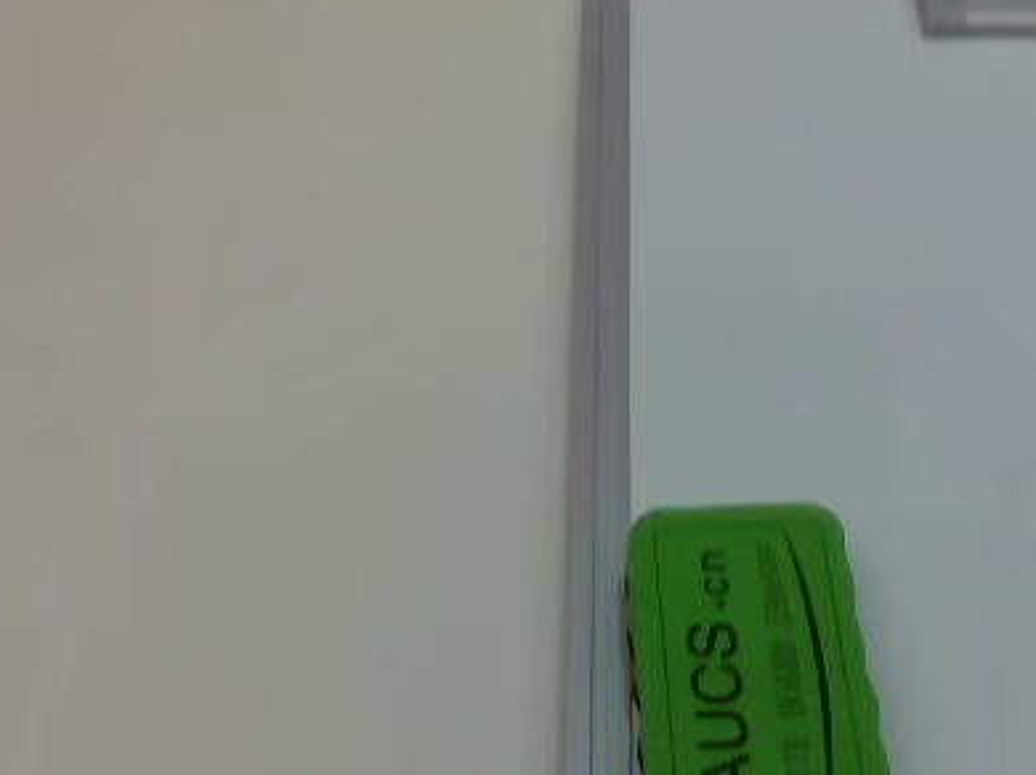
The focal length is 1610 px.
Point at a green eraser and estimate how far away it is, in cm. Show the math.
Position in the image: (763, 712)
Opposite edges: (639, 720), (877, 699)
Size in the image = √((877 - 639)² + (720 - 699)²) = 239 px
Physical size ≈ 5.9 cm
Depth = focal length × physical size / size in the image = 1610 × 5.9 / 239 = 39.7 cm
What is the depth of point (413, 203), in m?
0.533
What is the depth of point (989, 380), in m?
0.492
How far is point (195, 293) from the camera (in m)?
0.508
